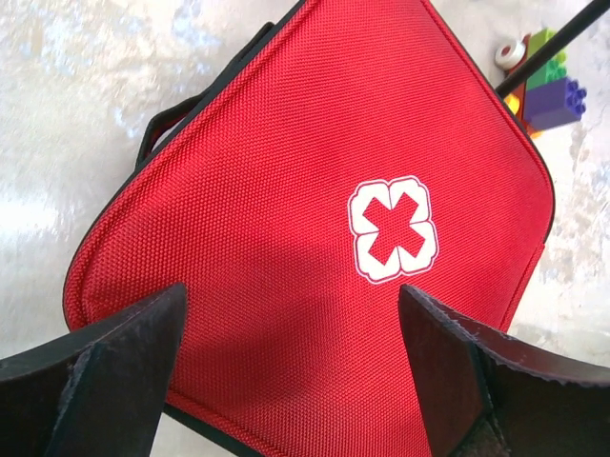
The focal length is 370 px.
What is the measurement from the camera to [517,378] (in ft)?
0.217

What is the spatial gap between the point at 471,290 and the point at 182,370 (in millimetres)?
162

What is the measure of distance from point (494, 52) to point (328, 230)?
1.150 ft

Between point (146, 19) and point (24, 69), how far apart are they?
77 mm

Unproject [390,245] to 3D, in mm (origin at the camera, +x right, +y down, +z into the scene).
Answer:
(40, 7, 189)

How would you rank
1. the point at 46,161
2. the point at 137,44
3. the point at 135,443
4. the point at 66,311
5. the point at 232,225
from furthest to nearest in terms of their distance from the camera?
the point at 137,44 → the point at 46,161 → the point at 232,225 → the point at 66,311 → the point at 135,443

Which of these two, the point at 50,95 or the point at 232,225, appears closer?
the point at 232,225

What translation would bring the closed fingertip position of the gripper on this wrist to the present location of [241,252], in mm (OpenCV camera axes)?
(-20, -16, 5)

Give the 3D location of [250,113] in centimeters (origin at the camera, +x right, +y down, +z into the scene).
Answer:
(-2.6, -5.1, 15.9)

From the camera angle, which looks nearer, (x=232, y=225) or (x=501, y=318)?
(x=232, y=225)

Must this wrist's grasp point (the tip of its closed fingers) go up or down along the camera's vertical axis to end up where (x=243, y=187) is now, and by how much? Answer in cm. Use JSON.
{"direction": "up", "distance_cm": 4.3}

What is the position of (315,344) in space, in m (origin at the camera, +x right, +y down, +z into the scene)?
(0.002, 0.050, 0.166)

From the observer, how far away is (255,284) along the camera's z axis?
0.156 metres

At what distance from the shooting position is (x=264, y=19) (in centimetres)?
27.3

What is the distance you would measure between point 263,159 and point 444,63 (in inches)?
5.28

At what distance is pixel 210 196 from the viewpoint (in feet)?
0.488

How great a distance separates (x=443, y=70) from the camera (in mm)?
218

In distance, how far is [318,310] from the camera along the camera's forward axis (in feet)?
0.550

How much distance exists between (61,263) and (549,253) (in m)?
0.460

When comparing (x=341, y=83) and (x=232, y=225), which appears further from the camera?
(x=341, y=83)

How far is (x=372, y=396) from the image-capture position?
177 mm

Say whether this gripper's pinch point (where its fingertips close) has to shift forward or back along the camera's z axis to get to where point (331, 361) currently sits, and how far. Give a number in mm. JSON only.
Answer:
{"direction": "forward", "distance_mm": 20}

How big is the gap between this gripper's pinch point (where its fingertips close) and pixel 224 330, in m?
0.031

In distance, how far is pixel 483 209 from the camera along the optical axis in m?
0.225

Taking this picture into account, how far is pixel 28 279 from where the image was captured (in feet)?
0.646

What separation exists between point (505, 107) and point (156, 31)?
233mm

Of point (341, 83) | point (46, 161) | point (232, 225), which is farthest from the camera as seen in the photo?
point (46, 161)
